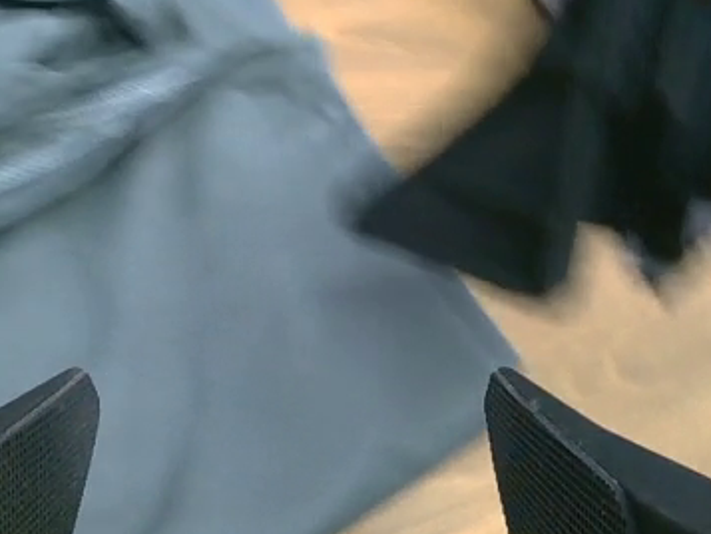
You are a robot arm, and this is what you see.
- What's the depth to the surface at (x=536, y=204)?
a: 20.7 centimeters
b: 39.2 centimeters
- a: 20.7 centimeters
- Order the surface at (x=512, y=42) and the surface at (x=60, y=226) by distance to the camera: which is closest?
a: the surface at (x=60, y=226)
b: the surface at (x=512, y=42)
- a: the surface at (x=60, y=226)
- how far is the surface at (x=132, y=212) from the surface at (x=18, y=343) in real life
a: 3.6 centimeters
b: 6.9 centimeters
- b: 6.9 centimeters
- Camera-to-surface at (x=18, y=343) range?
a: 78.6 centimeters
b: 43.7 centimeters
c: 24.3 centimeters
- c: 24.3 centimeters
